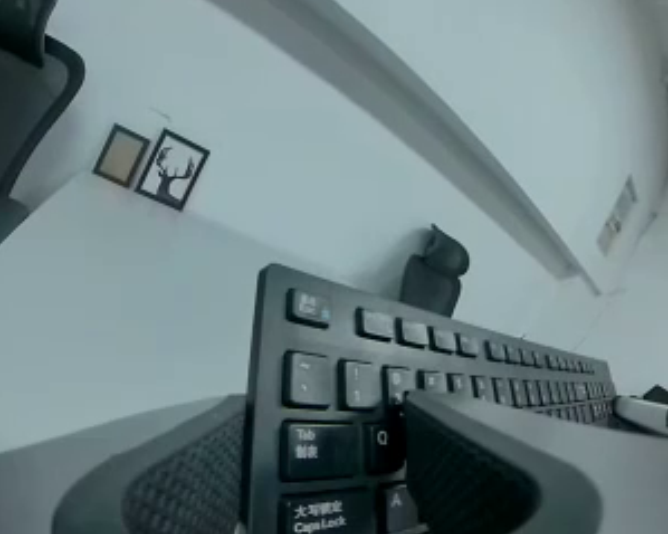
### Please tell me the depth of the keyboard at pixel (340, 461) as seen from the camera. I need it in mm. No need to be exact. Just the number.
93

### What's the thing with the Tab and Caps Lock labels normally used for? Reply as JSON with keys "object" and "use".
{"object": "keyboard", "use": "typing text and commands into a computer"}

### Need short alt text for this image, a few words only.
Gripper fingers at a black keyboard

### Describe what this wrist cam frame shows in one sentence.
A gripper's two dark textured fingers are at a black keyboard in a pale room, with two framed pictures and dark office chairs in the background.

